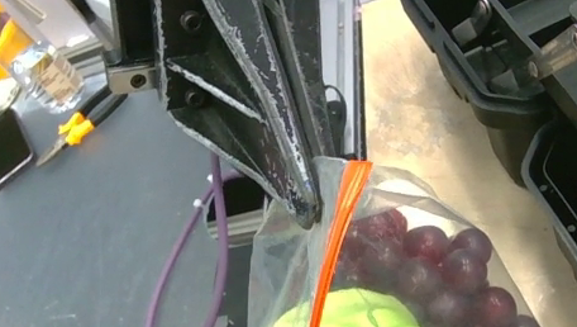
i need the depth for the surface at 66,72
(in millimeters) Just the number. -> 759
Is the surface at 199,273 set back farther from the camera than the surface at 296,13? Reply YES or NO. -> YES.
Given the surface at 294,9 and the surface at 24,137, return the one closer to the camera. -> surface at 294,9
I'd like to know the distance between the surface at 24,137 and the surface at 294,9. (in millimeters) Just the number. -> 688
